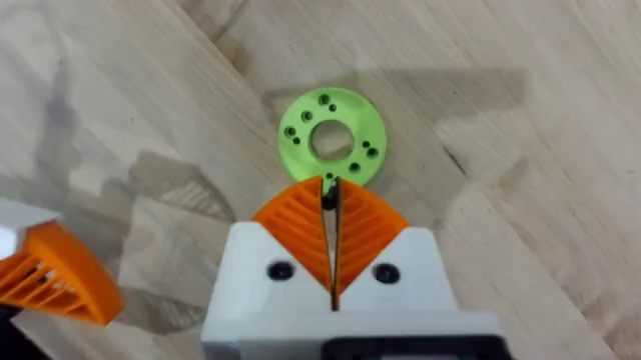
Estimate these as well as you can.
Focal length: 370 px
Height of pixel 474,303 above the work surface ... 0 inches.
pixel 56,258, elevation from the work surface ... 7 inches.
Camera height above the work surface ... 12 inches.
